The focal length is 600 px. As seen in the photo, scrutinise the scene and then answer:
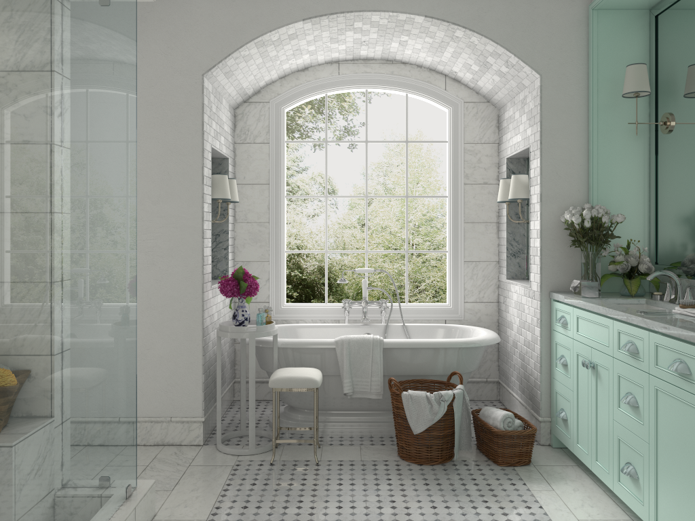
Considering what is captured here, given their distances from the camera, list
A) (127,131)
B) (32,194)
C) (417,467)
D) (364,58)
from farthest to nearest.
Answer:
(364,58), (417,467), (127,131), (32,194)

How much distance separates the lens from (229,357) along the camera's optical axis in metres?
5.42

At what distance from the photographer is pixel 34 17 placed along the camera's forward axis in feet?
7.19

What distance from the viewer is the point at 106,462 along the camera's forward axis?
284 cm

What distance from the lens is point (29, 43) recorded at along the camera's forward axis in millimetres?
2157

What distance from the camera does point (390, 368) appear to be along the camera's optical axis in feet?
15.2

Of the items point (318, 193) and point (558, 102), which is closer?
point (558, 102)

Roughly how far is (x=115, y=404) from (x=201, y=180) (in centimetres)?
195

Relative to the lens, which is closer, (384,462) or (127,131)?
(127,131)

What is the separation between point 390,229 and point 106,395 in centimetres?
820

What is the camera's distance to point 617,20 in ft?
14.4

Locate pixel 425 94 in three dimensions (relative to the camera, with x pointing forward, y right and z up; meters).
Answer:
(5.66, 0.74, 1.32)

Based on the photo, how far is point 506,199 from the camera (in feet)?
16.9

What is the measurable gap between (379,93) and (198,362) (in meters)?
7.40

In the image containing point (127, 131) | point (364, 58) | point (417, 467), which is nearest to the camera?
point (127, 131)

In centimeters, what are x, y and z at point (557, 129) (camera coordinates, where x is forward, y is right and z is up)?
(446, 156, 79)

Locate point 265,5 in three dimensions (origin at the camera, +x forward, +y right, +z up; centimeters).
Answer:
(446, -61, 170)

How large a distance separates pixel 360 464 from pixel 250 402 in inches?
34.5

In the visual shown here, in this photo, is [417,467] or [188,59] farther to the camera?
[188,59]

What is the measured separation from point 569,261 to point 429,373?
135cm

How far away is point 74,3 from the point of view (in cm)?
251

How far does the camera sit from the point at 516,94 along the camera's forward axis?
5.07 m

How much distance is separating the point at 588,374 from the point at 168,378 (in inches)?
115
